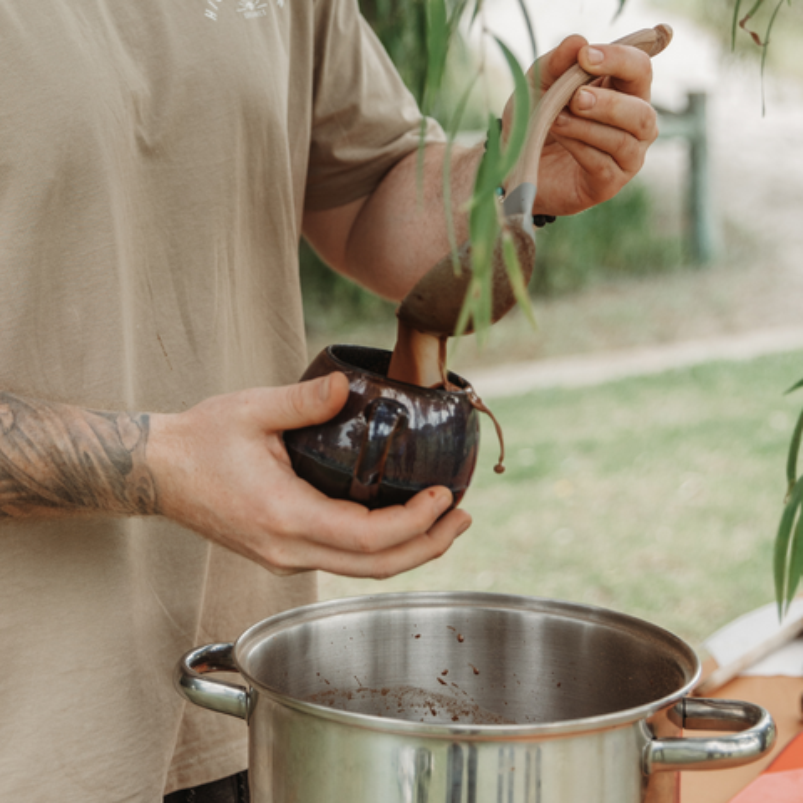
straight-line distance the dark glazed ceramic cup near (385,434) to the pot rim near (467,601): 0.153 m
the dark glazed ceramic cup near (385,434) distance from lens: 0.826 m
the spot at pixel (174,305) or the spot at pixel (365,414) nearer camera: the spot at pixel (365,414)
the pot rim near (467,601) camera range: 0.931 m
